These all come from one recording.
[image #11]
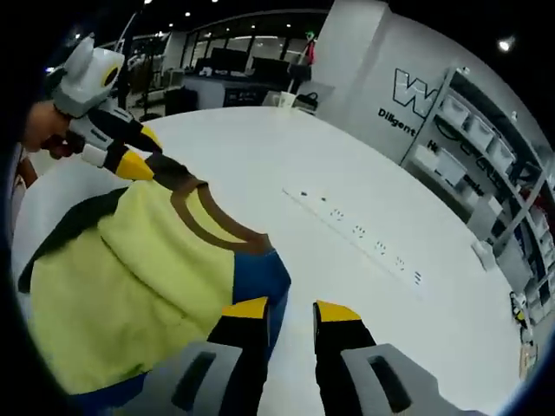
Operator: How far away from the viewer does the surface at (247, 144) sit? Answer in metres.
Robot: Roughly 0.364 m.
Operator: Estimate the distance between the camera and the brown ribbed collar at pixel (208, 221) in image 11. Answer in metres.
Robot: Roughly 0.191 m.
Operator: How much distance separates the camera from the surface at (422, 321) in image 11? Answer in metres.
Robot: Roughly 0.169 m.
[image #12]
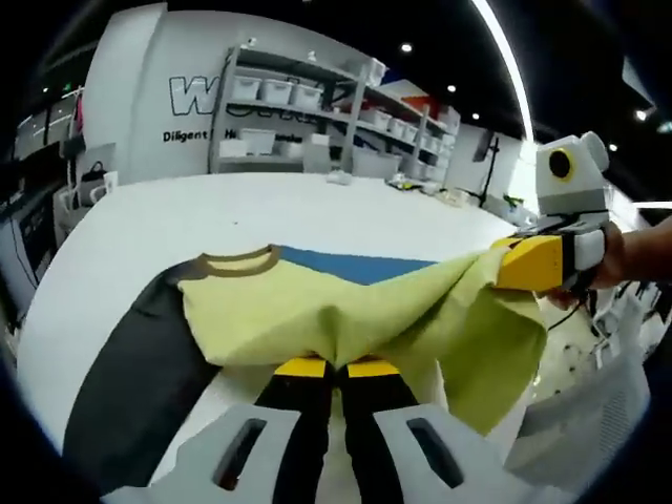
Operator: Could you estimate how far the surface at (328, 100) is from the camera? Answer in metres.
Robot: Roughly 2.565 m.
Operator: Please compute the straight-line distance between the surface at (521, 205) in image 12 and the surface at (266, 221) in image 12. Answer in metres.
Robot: Roughly 4.137 m.
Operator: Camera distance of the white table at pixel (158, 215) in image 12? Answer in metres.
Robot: Roughly 0.404 m.
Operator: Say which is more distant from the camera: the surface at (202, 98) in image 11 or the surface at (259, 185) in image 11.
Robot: The surface at (202, 98) in image 11.
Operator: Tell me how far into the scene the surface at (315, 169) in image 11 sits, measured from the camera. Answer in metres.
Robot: Roughly 0.361 m.
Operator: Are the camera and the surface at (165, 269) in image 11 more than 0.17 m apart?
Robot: No.
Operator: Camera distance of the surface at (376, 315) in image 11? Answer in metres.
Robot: Roughly 0.168 m.
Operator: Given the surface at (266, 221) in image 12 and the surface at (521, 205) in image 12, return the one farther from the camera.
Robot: The surface at (521, 205) in image 12.
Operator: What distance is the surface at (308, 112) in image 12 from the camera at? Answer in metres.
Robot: Roughly 1.923 m.
